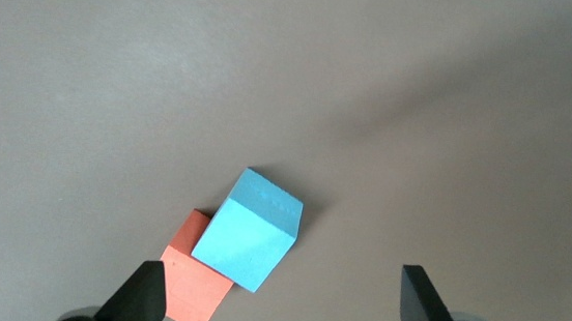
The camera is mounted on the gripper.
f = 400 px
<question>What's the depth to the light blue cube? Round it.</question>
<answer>I'd say 0.30 metres.</answer>
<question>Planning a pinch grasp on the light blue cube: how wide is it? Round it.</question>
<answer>Something like 0.06 metres.</answer>
